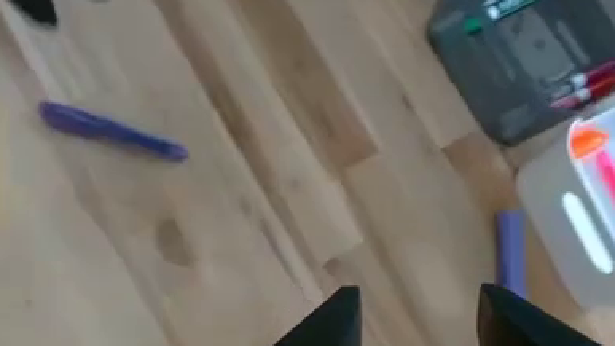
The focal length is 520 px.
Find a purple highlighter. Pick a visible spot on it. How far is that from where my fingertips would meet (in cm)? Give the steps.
Where the fingertips would meet: pixel (425, 304), depth ≈ 10.9 cm
Purple highlighter: pixel (70, 120), depth ≈ 31.5 cm
Ahead = object depth - fingertip depth = 31.5 - 10.9 = 20.6 cm
Right of the fingertips ≈ -19.8 cm
Down from the fingertips ≈ -7.7 cm
Distance = √(ahead² + right² + down²) = √(20.6² + (-19.8)² + (-7.7)²) = 29.6 cm
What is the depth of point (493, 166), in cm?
39.9
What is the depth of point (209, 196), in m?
0.33
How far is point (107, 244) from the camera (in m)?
0.31
